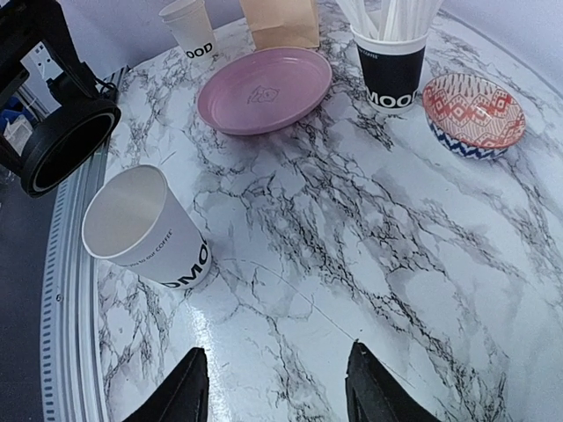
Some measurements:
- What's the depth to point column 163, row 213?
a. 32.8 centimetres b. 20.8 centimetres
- b. 20.8 centimetres
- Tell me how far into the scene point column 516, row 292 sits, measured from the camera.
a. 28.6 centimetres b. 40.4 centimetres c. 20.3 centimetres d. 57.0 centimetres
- c. 20.3 centimetres
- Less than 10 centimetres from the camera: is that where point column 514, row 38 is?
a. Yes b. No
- b. No
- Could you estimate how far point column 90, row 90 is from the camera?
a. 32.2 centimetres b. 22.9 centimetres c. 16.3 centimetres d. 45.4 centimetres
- c. 16.3 centimetres
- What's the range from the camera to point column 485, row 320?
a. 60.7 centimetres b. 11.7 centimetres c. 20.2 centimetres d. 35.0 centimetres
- c. 20.2 centimetres
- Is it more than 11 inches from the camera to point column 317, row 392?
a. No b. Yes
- a. No
